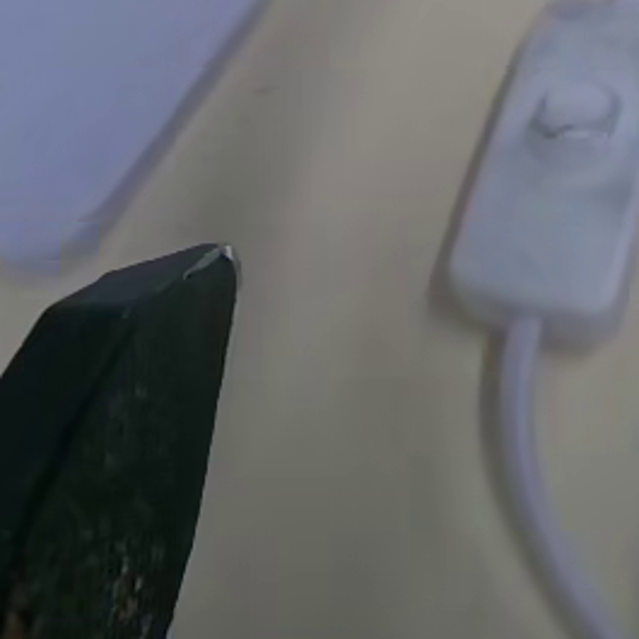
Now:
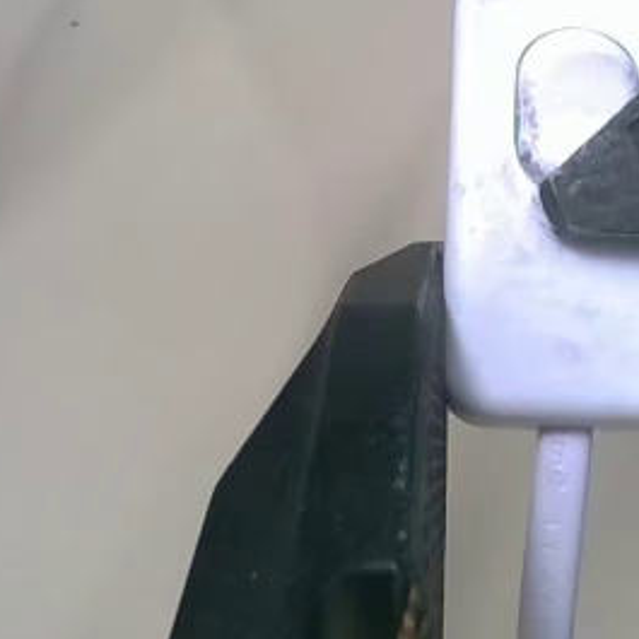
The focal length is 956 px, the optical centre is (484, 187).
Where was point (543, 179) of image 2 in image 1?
moved
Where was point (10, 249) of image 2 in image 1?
out of view
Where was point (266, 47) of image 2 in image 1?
out of view
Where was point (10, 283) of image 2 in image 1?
out of view
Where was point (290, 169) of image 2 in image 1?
out of view
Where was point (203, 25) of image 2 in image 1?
out of view
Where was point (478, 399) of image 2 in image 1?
moved
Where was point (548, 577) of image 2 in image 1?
moved
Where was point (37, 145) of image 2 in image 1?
out of view
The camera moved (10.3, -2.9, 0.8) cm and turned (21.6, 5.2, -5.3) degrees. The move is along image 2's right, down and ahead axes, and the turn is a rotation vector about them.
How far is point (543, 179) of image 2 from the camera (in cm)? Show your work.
Match in image 1: it moved, so can't triangulate
Depth by eye ≈ 9.2 cm
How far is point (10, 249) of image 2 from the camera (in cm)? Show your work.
Match in image 1: out of view, so can't triangulate
Depth by eye ≈ 22.4 cm
